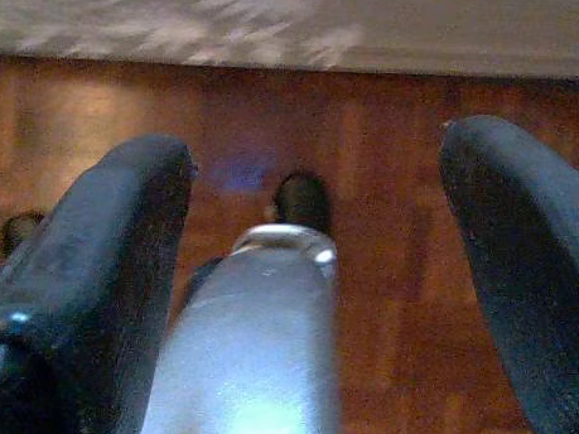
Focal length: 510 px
pixel (426, 297) z distance from camera: 27 inches
true distance pixel (271, 191) to pixel (572, 254): 24 inches
pixel (367, 331)–pixel (491, 322) distance: 25 inches
pixel (491, 322) distance from lens: 3 inches
